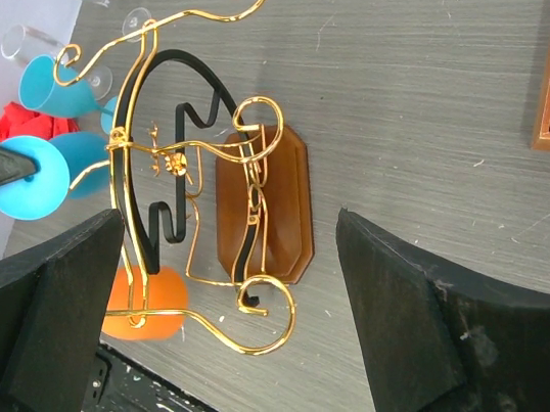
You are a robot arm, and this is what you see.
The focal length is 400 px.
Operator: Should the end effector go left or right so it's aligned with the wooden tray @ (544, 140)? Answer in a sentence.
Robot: Relative to the end effector, the wooden tray @ (544, 140) falls on the right.
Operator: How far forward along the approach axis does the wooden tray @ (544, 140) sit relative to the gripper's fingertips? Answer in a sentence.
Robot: Ignoring sideways offset, the wooden tray @ (544, 140) is ahead of the fingertips along the tool axis by 7.6 inches.
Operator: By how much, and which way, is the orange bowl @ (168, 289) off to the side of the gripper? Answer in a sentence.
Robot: The left-right offset of the orange bowl with respect to the end effector is 2.6 inches to the left.
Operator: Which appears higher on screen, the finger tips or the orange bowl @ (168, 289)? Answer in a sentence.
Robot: The finger tips are higher in the image.
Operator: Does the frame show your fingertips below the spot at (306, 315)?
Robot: No.
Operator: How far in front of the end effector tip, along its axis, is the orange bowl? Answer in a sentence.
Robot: The axial distance from the jaws to the orange bowl is 3.7 inches.
